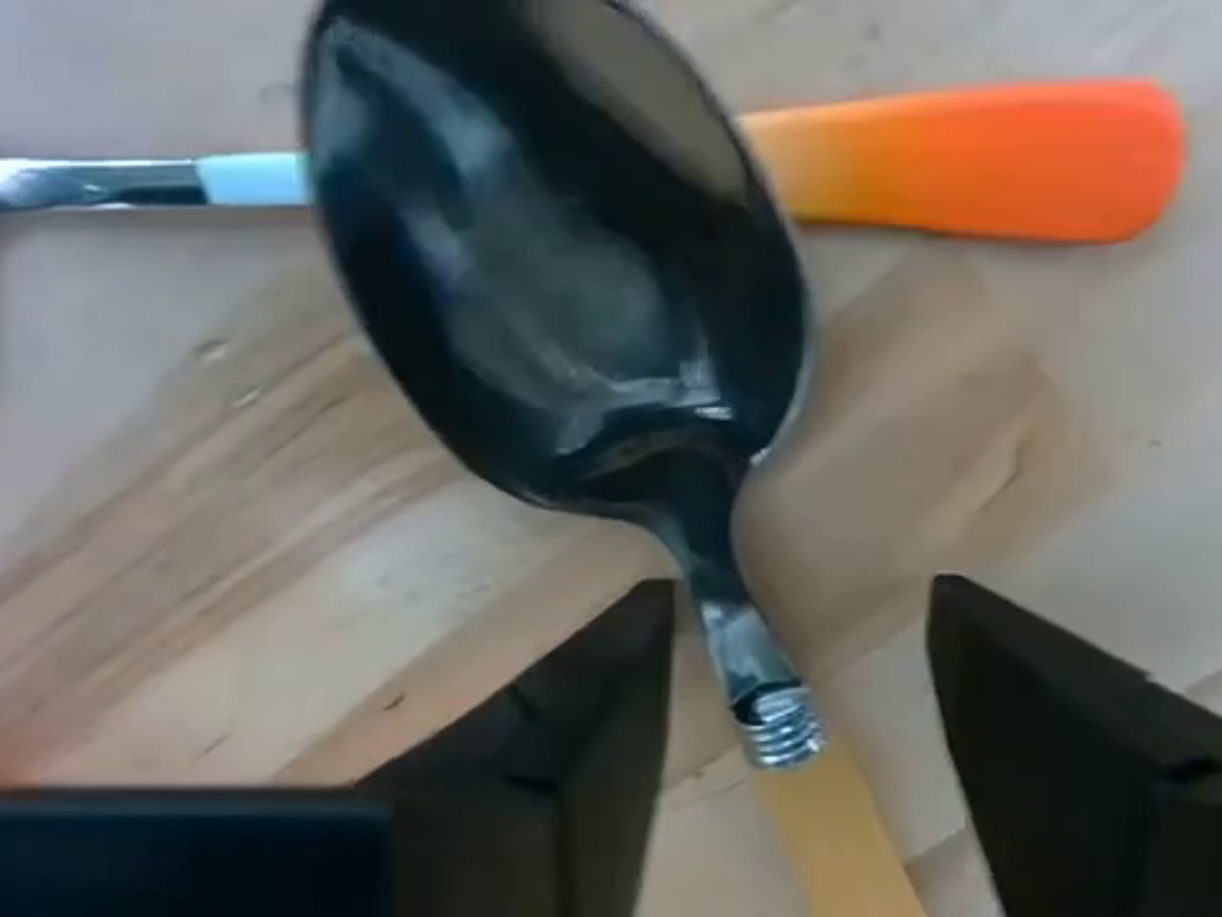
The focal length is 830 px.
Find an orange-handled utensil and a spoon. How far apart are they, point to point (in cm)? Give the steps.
Orange-handled utensil: at (963, 156), depth ≈ 8.1 cm
Spoon: at (574, 357), depth ≈ 7.9 cm
Gap across the image ≈ 4.3 cm
Depth gap = 8.1 - 7.9 = 0.2 cm
Total distance = √(gap across the image² + depth gap²) = √(4.3² + 0.2²) = 4.3 cm
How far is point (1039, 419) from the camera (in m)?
0.100
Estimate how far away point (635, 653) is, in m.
0.082
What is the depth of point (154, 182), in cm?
7.6
